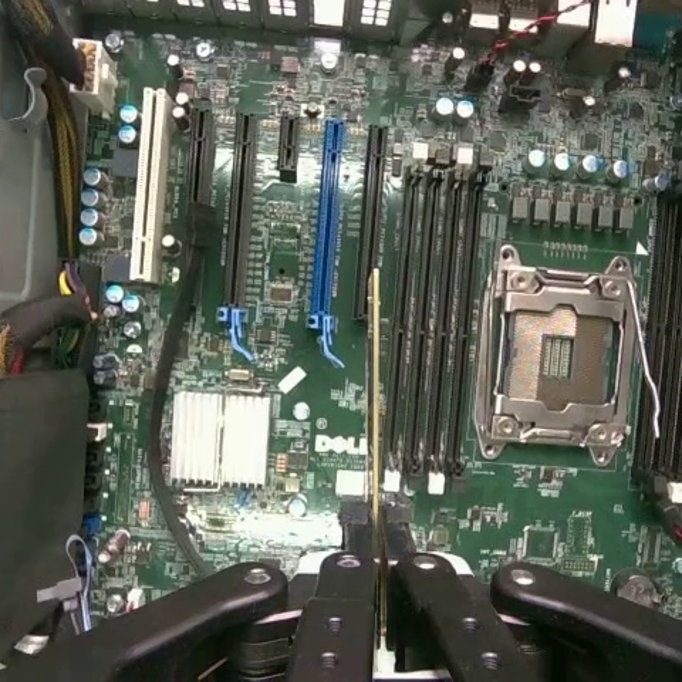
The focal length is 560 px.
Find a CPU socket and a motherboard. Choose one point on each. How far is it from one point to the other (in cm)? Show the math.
CPU socket: pixel (559, 327), depth ≈ 26.9 cm
Motherboard: pixel (445, 205), depth ≈ 26.5 cm
Gap across the image ≈ 8.0 cm
Depth gap = 26.9 − 26.5 = 0.4 cm
Straight-line distance = √(gap across the image² + depth gap²) = √(8.0² + 0.4²) = 8.0 cm
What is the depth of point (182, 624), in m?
0.09
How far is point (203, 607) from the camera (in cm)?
8.9
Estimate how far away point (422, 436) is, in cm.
26.7
